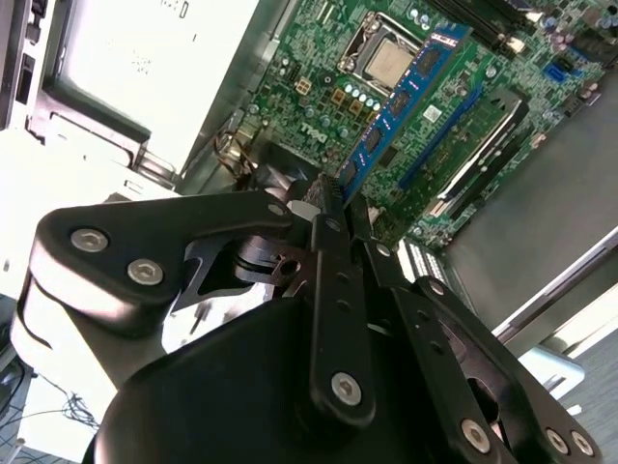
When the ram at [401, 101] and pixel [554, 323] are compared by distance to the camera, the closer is the ram at [401, 101].
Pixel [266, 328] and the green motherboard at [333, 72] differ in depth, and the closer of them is pixel [266, 328].
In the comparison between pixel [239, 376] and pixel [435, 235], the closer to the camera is pixel [239, 376].
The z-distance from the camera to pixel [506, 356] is one hundred two millimetres.
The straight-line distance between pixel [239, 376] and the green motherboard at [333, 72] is three hundred four millimetres.
